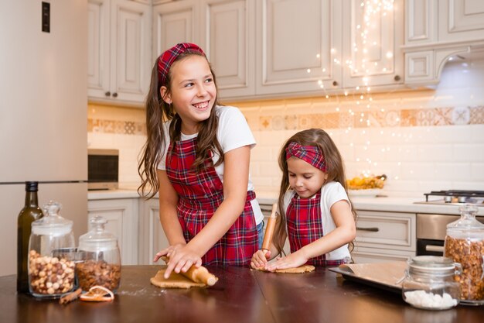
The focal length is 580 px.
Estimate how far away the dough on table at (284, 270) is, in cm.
136.7
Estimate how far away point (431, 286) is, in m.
1.008
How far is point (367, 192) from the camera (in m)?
2.887
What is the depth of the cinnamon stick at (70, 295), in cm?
107.5
